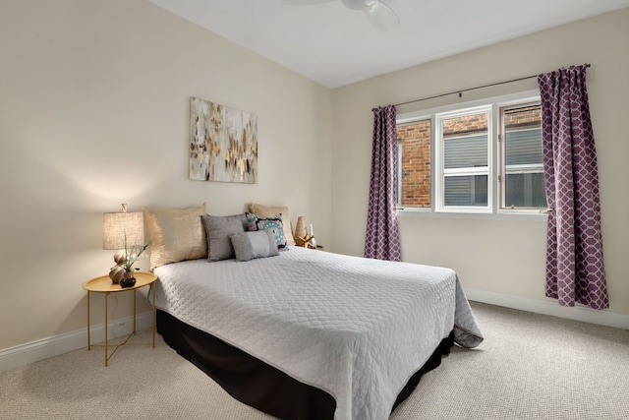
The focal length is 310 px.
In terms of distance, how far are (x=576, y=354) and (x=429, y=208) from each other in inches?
79.5

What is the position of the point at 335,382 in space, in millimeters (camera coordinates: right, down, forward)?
(88, 715, 1296)

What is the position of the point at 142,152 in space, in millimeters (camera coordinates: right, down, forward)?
(-1471, -489, 2672)

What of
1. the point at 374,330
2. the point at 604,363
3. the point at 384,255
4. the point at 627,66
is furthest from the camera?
the point at 384,255

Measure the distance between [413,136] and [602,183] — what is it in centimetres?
195

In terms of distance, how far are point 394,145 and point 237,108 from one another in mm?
1989

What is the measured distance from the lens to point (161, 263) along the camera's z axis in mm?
2539

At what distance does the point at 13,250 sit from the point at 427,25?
3.81 meters

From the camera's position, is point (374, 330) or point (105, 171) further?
point (105, 171)

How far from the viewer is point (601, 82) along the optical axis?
9.18ft

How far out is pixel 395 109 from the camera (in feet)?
13.1

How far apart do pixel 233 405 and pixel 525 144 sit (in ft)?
11.8

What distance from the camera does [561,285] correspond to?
113 inches

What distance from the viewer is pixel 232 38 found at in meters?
3.28

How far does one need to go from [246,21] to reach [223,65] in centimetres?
51

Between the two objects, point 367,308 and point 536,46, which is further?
point 536,46

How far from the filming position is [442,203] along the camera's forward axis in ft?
12.6

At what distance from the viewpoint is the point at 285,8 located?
2.74 metres

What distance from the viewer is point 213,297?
192cm

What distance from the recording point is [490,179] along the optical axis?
346 cm

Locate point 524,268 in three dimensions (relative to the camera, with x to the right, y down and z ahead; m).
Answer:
(2.16, 0.60, 3.21)

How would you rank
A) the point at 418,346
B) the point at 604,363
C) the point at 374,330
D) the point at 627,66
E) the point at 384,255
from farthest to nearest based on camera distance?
the point at 384,255 → the point at 627,66 → the point at 604,363 → the point at 418,346 → the point at 374,330

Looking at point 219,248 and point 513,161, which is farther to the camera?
point 513,161
